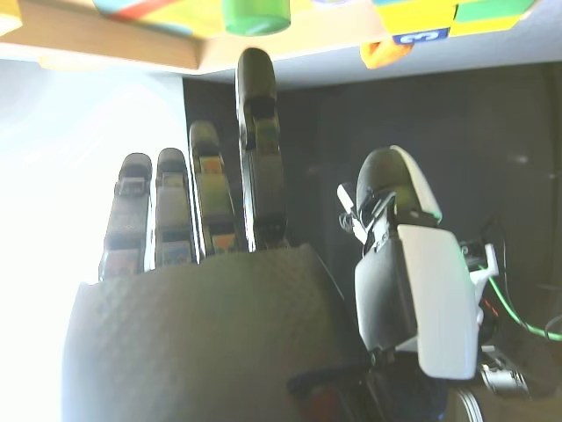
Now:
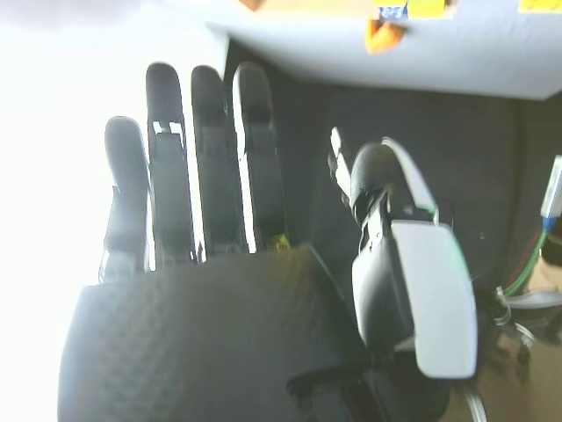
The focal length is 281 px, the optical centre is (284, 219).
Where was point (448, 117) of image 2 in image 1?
[465, 94]
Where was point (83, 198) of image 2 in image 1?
[55, 331]
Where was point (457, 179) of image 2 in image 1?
[488, 164]
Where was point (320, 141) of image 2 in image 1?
[320, 154]
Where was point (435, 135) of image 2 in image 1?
[454, 119]
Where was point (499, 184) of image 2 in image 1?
[539, 159]
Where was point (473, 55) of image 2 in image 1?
[513, 34]
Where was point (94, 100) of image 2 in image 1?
[29, 218]
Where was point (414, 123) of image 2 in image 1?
[426, 110]
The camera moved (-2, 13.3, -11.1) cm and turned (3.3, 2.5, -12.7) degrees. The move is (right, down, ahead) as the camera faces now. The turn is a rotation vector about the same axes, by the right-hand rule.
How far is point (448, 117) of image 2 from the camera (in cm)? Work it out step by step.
In image 1: (465, 94)
Lens distortion: too large to triangulate
Depth ≈ 77.6 cm
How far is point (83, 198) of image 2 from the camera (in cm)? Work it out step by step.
In image 1: (55, 331)
Lens distortion: too large to triangulate
Depth ≈ 45.0 cm
